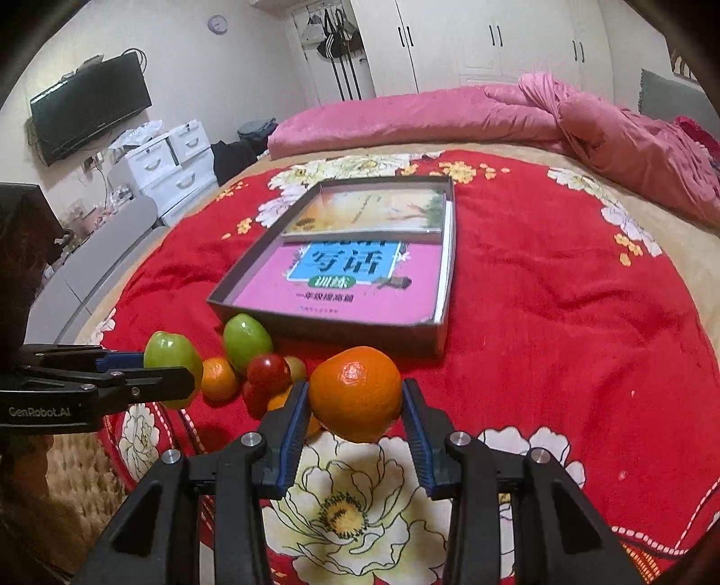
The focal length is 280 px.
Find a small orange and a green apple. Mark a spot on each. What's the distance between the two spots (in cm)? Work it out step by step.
Small orange: pixel (356, 389), depth ≈ 10.0 cm
Green apple: pixel (246, 338), depth ≈ 21.0 cm
Gap in the image plane ≈ 8.9 cm
Depth gap = 21.0 − 10.0 = 11.0 cm
Total distance = √(gap in the image plane² + depth gap²) = √(8.9² + 11.0²) = 14.1 cm
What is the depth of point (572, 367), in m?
0.154
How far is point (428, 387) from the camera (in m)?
0.179
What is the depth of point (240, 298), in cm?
28.7
